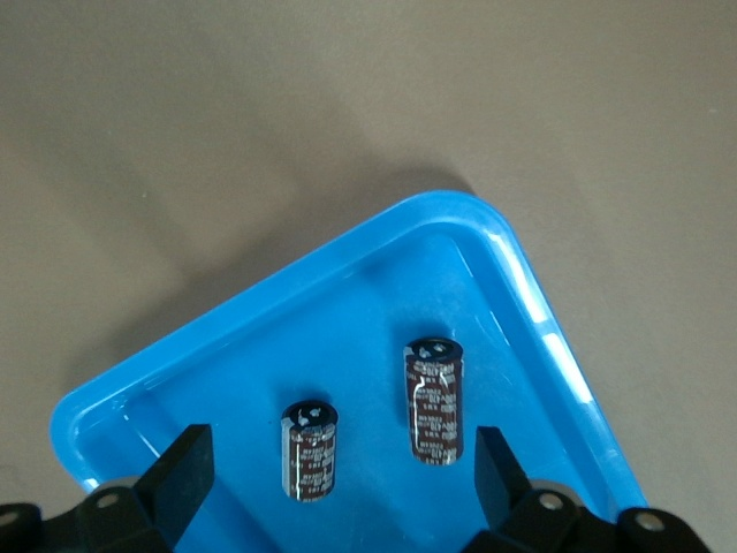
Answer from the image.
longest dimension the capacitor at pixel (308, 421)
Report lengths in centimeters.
~5.3 cm

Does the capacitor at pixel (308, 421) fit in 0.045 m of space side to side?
yep

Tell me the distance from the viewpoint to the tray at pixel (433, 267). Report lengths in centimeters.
~22.8 cm

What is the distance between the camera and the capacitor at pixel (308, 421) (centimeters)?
~23.6 cm

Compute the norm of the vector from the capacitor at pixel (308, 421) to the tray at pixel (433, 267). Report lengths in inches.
~4.1 in

